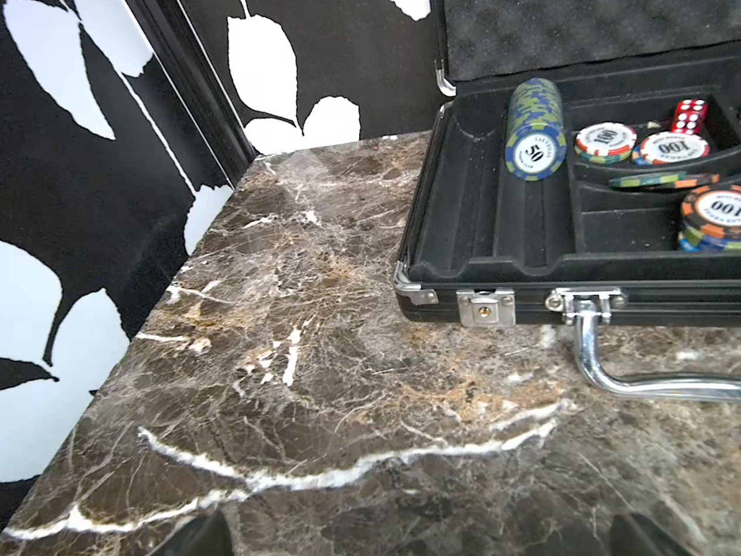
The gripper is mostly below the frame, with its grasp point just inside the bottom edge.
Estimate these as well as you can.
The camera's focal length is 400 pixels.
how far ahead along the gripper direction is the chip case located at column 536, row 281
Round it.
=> 11 centimetres.
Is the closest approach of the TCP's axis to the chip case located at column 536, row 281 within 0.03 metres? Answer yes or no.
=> No.
